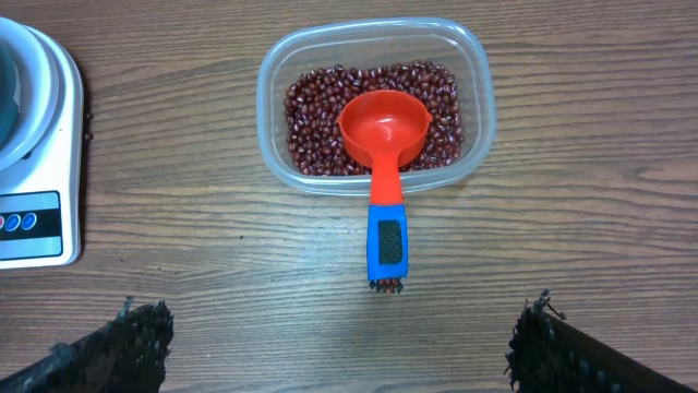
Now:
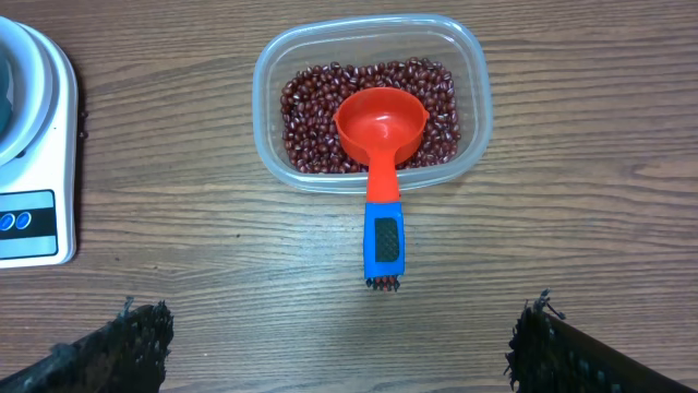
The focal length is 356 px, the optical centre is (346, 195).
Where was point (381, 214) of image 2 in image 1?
[384, 216]
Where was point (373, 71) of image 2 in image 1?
[376, 74]
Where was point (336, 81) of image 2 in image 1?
[339, 83]
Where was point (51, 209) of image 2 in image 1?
[57, 210]
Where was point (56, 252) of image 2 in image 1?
[60, 253]
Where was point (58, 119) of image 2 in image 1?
[64, 121]
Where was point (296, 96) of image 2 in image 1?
[299, 99]
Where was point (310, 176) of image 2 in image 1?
[313, 178]
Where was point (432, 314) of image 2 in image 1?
[435, 317]
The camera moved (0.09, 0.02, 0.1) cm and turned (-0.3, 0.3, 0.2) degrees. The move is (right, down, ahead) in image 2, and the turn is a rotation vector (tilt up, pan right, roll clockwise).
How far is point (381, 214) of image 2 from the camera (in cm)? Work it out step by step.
Match in image 1: (384, 216)
Lens distortion: small
With the camera's turn undone = (384, 216) rotated by (0.3, -0.3, -0.2) degrees = (382, 214)
Disparity in x = 382 - 381 = 1 px, too small to triangulate
Depth: about 20.7 cm
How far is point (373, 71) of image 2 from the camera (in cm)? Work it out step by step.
Match in image 1: (376, 74)
Lens distortion: small
With the camera's turn undone = (376, 74) rotated by (0.3, -0.3, -0.2) degrees = (374, 72)
Disparity in x = 374 - 373 = 1 px, too small to triangulate
Depth: about 28.0 cm
